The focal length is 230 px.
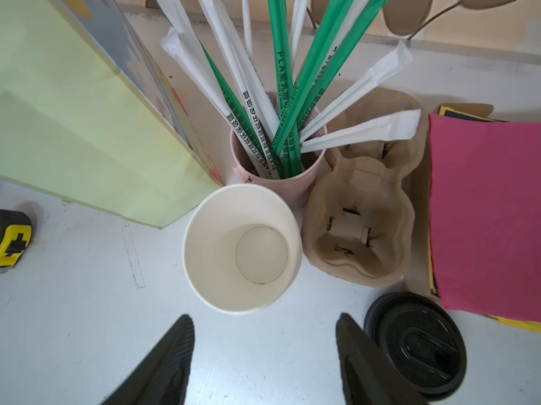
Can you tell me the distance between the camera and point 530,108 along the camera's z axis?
1.045 ft

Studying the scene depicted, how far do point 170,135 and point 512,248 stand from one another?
345 mm

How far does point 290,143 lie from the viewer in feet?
0.769

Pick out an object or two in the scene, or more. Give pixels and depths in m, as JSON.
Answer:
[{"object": "black lid", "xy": [415, 344], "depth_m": 0.236}, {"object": "cardboard carrier", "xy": [358, 228], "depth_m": 0.272}]

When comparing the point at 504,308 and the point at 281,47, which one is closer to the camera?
the point at 281,47

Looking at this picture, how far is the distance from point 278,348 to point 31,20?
32.0 cm

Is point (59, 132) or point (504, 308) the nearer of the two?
point (59, 132)

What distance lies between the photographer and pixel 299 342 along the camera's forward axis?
27.4 centimetres

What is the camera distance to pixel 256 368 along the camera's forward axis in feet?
0.891

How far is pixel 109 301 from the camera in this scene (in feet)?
1.014

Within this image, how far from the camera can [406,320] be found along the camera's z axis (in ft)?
0.790

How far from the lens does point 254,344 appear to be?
278 millimetres

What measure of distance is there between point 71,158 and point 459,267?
13.73 inches

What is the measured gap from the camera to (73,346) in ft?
0.980

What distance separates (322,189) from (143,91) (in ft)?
0.592

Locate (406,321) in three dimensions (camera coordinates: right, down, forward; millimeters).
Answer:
(138, 114, 241)

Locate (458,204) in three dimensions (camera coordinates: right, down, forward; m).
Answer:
(0.196, 0.002, 0.244)

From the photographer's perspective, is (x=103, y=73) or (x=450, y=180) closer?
(x=103, y=73)
